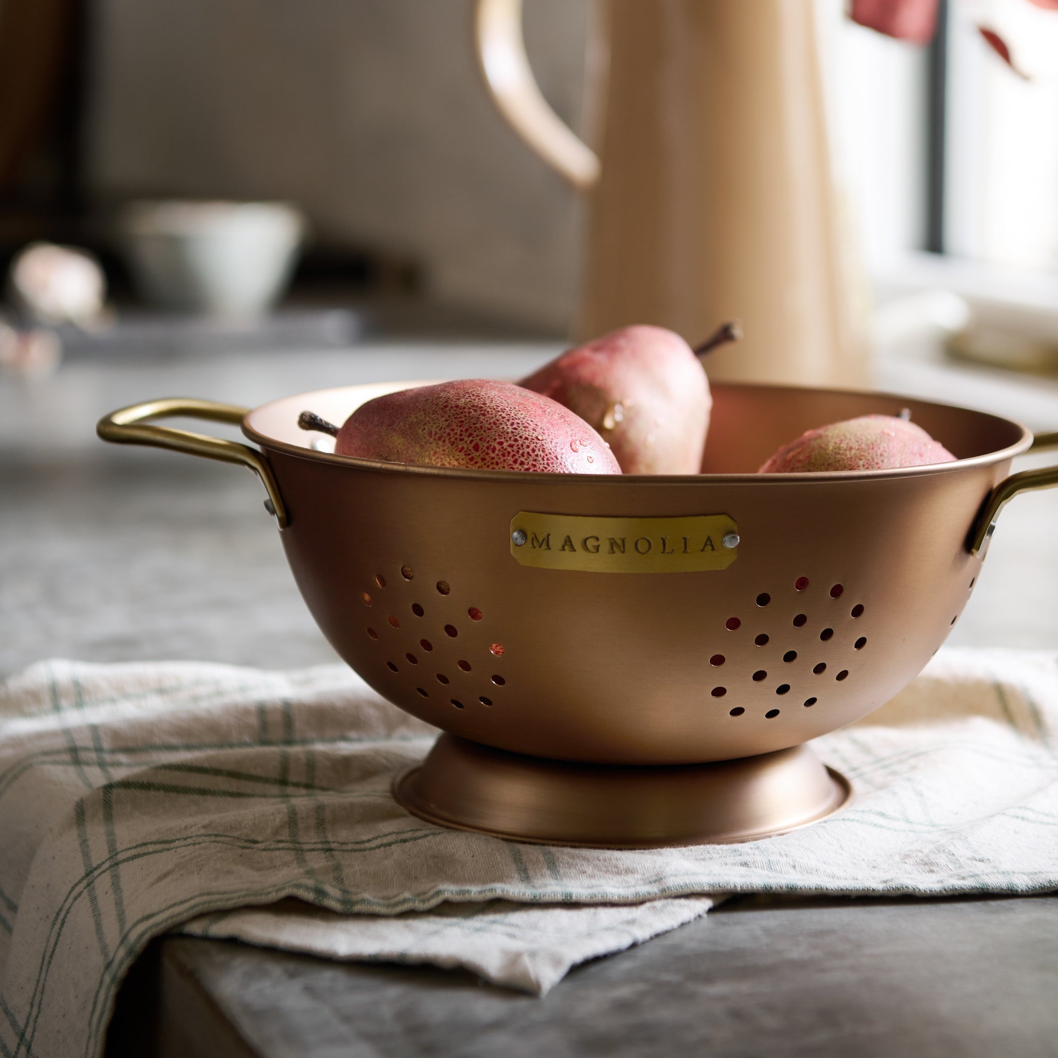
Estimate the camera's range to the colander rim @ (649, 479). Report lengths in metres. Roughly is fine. 0.63 m
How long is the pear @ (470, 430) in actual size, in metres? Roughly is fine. 0.09 m
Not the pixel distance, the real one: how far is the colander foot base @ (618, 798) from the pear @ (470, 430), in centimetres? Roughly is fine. 13 cm
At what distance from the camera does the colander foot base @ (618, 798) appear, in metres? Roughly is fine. 0.70 m
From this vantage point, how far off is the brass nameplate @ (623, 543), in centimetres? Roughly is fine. 64 cm
